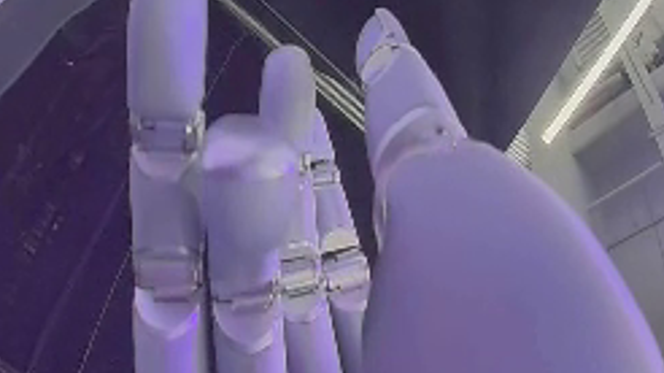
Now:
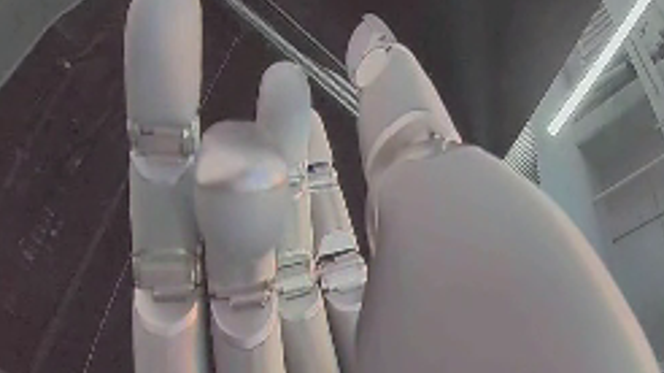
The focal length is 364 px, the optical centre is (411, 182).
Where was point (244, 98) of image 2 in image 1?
[246, 95]
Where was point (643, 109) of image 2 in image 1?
[638, 118]
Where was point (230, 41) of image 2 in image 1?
[230, 45]
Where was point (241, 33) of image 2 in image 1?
[240, 37]
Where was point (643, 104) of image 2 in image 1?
[638, 112]
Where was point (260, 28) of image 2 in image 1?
[258, 33]
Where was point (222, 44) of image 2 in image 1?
[222, 46]
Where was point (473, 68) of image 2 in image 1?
[467, 76]
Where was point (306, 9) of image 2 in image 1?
[304, 15]
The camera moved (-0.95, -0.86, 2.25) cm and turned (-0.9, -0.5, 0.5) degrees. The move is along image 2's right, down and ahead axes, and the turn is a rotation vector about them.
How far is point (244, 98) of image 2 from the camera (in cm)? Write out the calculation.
In image 1: (246, 95)
Lens distortion: too large to triangulate
Depth by eye ≈ 85.7 cm
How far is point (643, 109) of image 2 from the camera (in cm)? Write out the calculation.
In image 1: (638, 118)
Lens distortion: too large to triangulate
Depth by eye ≈ 277.0 cm
